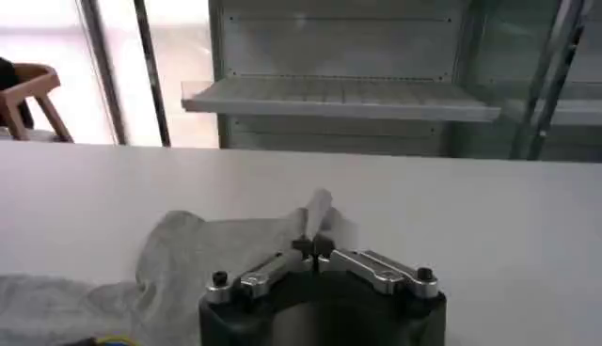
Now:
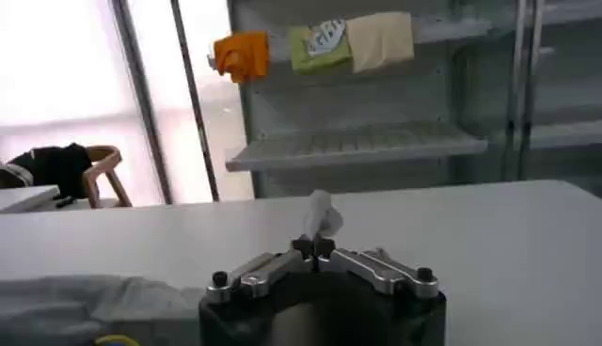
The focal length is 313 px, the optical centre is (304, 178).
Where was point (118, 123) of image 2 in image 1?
[56, 37]
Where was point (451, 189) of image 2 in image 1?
[483, 166]
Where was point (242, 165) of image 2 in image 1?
[205, 106]
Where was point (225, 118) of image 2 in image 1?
[188, 47]
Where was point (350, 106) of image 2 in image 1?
[341, 50]
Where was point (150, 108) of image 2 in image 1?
[100, 22]
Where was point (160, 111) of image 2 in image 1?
[112, 27]
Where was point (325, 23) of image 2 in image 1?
out of view
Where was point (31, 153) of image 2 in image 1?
out of view
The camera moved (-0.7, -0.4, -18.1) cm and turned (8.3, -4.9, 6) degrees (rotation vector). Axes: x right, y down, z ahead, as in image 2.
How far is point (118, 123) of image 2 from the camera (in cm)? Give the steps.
Match in image 1: (56, 37)
Lens distortion: small
Without the rotation = (56, 37) rotated by (-8.3, 4.9, -6) degrees = (97, 117)
Shift in x = 97 - 118 = -21 px
Pixels from centre = 97 - 304 = -207 px
Depth = (focal length * move right - pixels from centre * move ahead) / shift = (313 * (-0.7) - (-207) * (-18.1)) / (-21) = (-219.1 - 3746.7) / (-21) = -3965.8 / (-21) = 188.8 cm
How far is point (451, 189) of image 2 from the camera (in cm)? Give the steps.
Match in image 1: (483, 166)
Lens distortion: small
Without the rotation = (483, 166) rotated by (-8.3, 4.9, -6) degrees = (521, 191)
Shift in x = 521 - 451 = 70 px
Pixels from centre = 521 - 304 = 217 px
Depth = (focal length * move right - pixels from centre * move ahead) / shift = (313 * (-0.7) - 217 * (-18.1)) / 70 = (-219.1 - (-3927.7)) / 70 = 3708.6 / 70 = 53.0 cm
